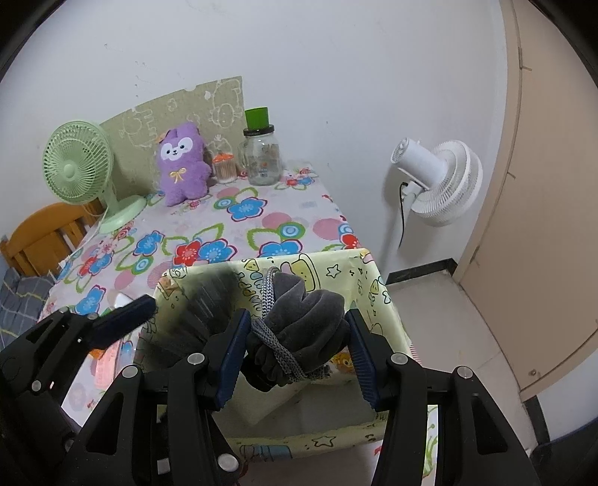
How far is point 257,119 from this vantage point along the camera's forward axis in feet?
1.43

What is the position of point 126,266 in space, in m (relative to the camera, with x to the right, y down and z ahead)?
(-0.329, 0.019, 0.356)

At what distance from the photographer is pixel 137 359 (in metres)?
0.13

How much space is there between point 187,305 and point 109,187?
52.8cm

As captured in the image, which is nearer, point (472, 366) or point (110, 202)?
point (110, 202)

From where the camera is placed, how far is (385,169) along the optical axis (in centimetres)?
70.8

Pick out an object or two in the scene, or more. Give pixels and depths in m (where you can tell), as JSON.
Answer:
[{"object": "flowered tablecloth", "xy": [239, 224], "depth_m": 0.416}, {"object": "green lid", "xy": [256, 118], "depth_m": 0.434}, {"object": "braided cord", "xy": [278, 350]}, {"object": "purple plush toy", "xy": [183, 165], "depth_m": 0.477}, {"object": "white floor fan", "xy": [437, 183], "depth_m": 0.543}, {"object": "green desk fan", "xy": [82, 168]}]

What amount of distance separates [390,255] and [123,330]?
3.425 ft

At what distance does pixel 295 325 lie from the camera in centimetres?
10.6

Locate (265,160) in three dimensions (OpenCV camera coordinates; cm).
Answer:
(-7.2, -21.9, 49.3)

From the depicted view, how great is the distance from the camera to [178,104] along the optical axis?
18.26 inches

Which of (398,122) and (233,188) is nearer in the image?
(233,188)

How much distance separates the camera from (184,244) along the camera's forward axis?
0.39 metres

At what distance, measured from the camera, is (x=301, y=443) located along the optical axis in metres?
0.09

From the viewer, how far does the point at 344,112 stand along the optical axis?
0.56 metres

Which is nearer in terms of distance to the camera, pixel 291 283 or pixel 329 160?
pixel 291 283

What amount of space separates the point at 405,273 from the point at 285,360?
121.8 cm

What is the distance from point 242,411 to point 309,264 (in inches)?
5.83
